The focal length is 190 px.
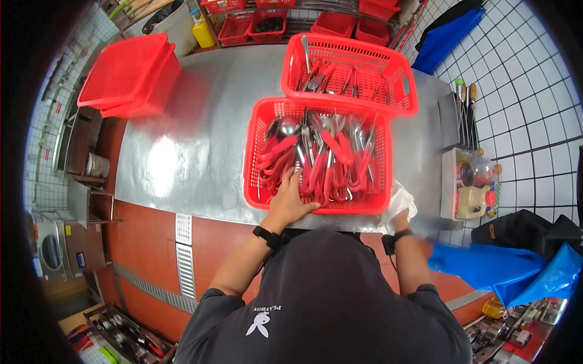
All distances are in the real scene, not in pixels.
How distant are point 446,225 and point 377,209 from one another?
0.50m

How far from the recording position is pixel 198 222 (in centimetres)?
142.0

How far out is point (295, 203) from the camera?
0.46m

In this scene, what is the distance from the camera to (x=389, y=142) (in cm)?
53.9

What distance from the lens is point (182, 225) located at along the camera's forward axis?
4.660ft

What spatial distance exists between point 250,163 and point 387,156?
1.359 feet

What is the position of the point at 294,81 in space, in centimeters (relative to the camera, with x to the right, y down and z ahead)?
(-4.9, -38.8, 59.9)

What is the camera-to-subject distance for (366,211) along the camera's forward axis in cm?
52.5

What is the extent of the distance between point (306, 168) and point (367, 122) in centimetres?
27.2

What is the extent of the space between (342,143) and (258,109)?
27.4 centimetres

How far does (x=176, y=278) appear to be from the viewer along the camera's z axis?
1.38 m

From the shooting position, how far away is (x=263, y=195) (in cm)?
57.5

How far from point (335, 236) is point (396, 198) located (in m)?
0.27

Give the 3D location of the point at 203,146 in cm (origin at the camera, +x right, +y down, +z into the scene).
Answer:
(-40.4, -16.3, 63.1)

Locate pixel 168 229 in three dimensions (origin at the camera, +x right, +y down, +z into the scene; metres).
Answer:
(-1.329, 0.401, 1.381)

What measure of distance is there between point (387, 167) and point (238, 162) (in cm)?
51.0

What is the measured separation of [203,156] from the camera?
2.062 ft

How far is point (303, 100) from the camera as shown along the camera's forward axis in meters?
0.53
